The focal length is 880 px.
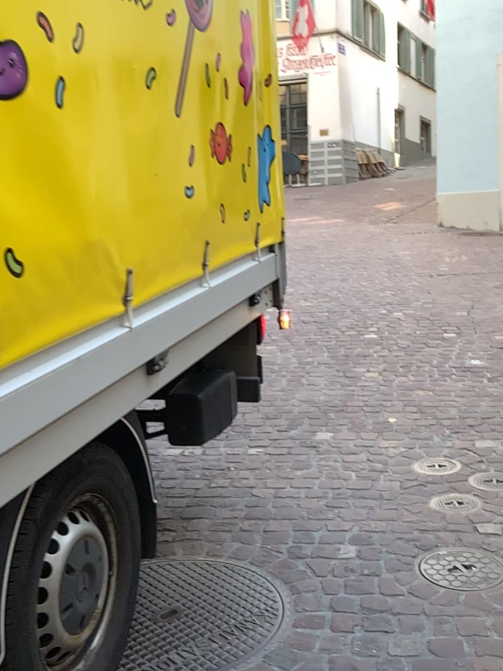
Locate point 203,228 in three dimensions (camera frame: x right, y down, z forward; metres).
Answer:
(-0.15, -0.34, 2.74)

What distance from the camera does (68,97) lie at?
5.94 feet

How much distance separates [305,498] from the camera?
3.46 meters

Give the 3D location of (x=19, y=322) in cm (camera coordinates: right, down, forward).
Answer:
(-44, -3, 170)

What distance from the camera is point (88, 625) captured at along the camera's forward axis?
7.33 feet

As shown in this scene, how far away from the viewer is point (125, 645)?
2.48 m

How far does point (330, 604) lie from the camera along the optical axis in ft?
8.72

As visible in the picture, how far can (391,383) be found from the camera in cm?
492

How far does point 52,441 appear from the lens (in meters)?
1.88

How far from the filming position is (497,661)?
2.32 meters

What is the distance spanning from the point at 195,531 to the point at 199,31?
1739 millimetres

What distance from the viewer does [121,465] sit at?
7.91ft

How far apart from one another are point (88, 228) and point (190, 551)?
1.50m

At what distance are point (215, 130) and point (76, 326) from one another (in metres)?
1.09

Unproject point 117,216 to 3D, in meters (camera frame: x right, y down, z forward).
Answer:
(-0.32, -0.28, 2.09)
